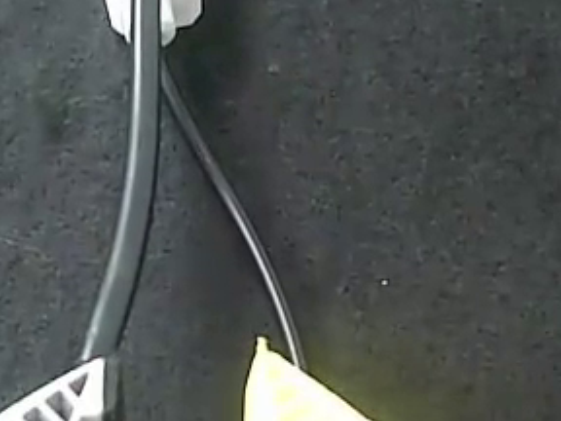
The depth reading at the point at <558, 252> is 6.2 inches.
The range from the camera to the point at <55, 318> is 6.0 inches.
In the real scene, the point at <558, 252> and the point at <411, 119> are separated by 1.3 inches, point to point.
